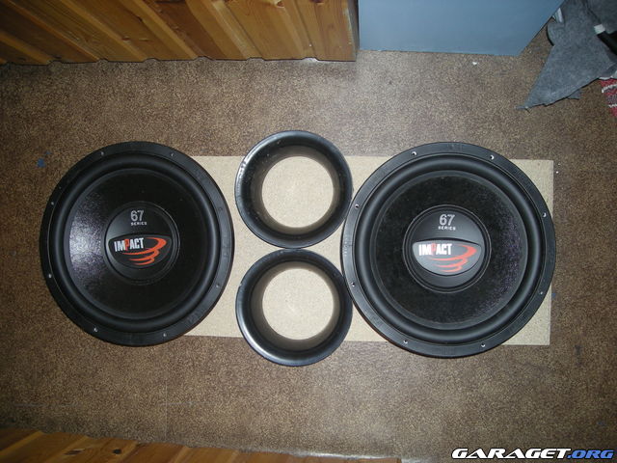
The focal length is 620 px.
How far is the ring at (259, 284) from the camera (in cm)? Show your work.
Endpoints: (234, 308), (352, 308)
Real span ≈ 24.4 cm
Apparent span = 352 - 234 = 118 px
Distance from the camera = focal length × real span / apparent span = 620 × 24.4 / 118 = 128.2 cm
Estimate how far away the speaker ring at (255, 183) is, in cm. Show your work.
Endpoints: (234, 189), (353, 189)
Real span ≈ 24.6 cm
Apparent span = 353 - 234 = 119 px
Distance from the camera = focal length × real span / apparent span = 620 × 24.6 / 119 = 128.2 cm
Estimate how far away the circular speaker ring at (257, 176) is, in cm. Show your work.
Endpoints: (234, 189), (353, 189)
Real span ≈ 24.6 cm
Apparent span = 353 - 234 = 119 px
Distance from the camera = focal length × real span / apparent span = 620 × 24.6 / 119 = 128.2 cm
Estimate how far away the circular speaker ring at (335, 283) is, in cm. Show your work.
Endpoints: (234, 308), (352, 308)
Real span ≈ 24.4 cm
Apparent span = 352 - 234 = 118 px
Distance from the camera = focal length × real span / apparent span = 620 × 24.4 / 118 = 128.2 cm
